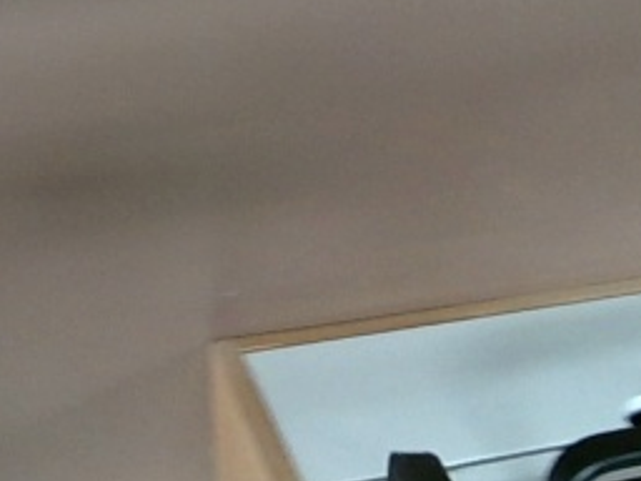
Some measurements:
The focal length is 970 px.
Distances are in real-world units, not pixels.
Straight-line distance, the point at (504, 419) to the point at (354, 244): 104 millimetres.
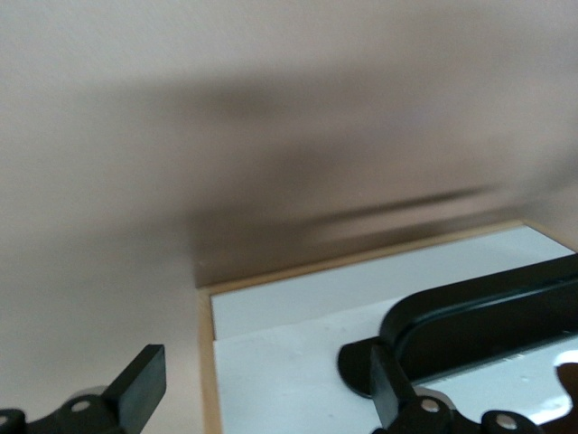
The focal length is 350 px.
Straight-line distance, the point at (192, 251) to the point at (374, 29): 213 millimetres.
